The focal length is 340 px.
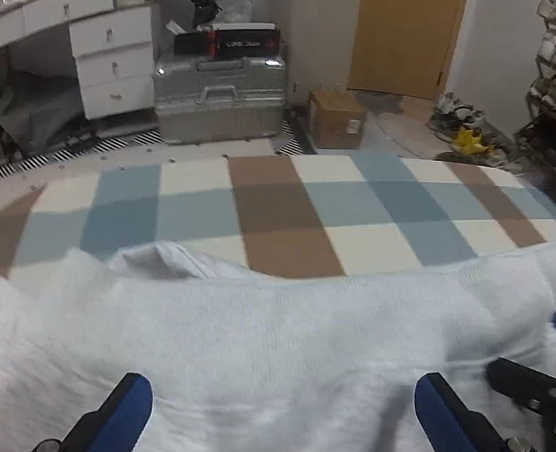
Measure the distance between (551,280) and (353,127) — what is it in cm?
109.6

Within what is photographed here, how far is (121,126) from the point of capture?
51.00 inches

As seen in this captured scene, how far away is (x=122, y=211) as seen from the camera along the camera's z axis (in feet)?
0.776

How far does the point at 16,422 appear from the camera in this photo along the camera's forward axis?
3.52 inches

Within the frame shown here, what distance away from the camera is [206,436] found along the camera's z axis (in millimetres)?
111

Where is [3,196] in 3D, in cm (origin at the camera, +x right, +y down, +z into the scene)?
(-106.1, -17.3, 99.7)

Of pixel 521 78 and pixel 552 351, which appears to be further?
pixel 521 78

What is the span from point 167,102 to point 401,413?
116.9 cm

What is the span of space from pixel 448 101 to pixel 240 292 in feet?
6.682

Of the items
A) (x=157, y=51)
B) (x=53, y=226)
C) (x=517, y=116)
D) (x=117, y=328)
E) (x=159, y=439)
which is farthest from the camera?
(x=517, y=116)

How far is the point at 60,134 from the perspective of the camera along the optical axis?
1.228m

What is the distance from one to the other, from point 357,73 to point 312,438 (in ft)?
6.561

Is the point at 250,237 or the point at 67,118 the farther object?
the point at 67,118

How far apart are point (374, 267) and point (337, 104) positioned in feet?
3.655

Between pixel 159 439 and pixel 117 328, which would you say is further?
pixel 117 328

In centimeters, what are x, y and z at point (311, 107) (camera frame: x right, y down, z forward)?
(12.5, -46.2, 125.3)

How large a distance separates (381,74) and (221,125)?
46.41 inches

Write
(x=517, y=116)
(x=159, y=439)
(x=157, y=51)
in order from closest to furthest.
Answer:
(x=159, y=439)
(x=157, y=51)
(x=517, y=116)

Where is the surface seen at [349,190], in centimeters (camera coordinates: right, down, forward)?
(5.9, -3.1, 27.7)

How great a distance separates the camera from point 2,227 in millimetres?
220

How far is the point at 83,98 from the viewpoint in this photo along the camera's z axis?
1172 millimetres

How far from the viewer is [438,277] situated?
0.536 ft

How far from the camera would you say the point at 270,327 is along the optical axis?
139 mm
